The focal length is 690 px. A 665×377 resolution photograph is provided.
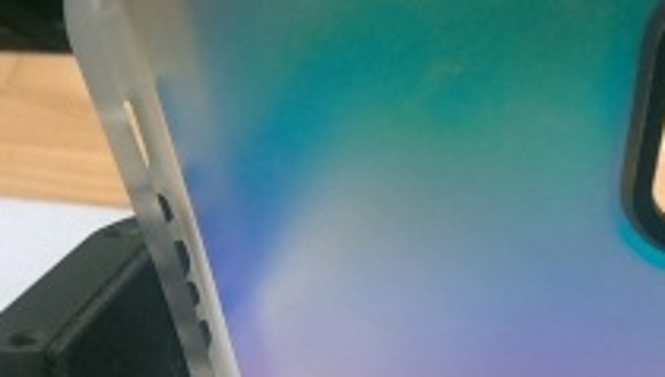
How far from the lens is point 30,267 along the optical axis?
239 mm

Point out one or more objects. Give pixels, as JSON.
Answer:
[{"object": "iridescent phone case", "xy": [498, 277]}]

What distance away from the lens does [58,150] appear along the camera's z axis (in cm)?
31.0

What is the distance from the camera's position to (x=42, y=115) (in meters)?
0.33

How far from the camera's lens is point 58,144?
313 millimetres
